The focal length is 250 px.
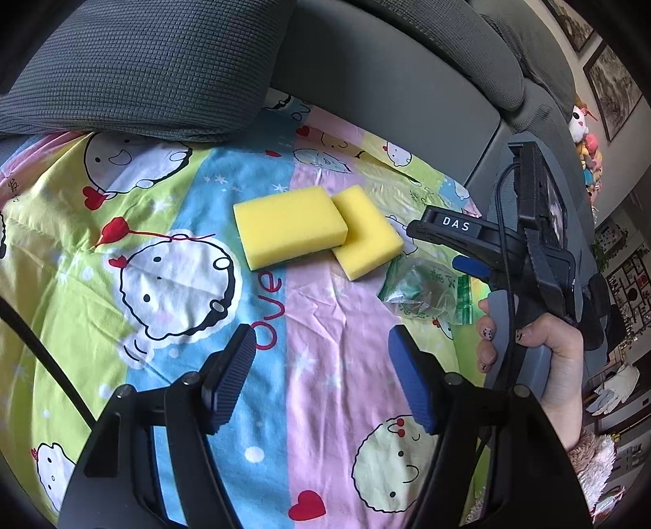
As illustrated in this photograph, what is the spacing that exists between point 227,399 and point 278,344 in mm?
100

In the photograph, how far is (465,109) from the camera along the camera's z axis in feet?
1.459

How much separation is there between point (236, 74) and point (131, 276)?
249 millimetres

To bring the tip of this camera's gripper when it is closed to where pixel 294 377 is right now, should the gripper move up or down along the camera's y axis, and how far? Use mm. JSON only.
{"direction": "down", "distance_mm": 46}

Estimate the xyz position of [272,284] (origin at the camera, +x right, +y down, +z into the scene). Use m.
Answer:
(-0.044, 0.016, 0.206)

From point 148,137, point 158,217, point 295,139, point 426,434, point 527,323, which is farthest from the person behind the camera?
point 295,139

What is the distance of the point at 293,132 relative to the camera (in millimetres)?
432

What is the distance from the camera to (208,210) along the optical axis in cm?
22.3

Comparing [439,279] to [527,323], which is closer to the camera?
[527,323]

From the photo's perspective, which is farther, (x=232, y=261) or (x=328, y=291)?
(x=328, y=291)

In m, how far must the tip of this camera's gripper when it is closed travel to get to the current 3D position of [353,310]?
0.097

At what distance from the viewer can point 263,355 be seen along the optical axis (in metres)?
0.166

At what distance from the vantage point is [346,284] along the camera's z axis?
239mm

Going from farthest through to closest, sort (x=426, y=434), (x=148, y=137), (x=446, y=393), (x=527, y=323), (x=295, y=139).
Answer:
(x=295, y=139)
(x=148, y=137)
(x=426, y=434)
(x=527, y=323)
(x=446, y=393)

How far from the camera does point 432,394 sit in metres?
0.070

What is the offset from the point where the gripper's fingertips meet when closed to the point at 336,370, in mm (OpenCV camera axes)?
(9, 47, 52)

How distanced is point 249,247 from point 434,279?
168 mm

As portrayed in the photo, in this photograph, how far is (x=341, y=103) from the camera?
16.43 inches

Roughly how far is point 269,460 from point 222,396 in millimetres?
95

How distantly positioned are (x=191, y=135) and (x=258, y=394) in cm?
29.0

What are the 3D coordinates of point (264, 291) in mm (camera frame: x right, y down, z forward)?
(-50, 21, 198)

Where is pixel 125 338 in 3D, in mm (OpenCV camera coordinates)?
(-137, 50, 124)

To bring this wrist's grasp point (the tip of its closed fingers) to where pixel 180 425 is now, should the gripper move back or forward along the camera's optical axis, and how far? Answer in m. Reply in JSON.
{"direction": "back", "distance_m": 0.079}

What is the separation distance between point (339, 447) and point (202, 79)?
0.370m

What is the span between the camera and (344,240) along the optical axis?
220 mm

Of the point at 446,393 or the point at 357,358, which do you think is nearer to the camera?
the point at 446,393

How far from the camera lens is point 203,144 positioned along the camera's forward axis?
0.909ft
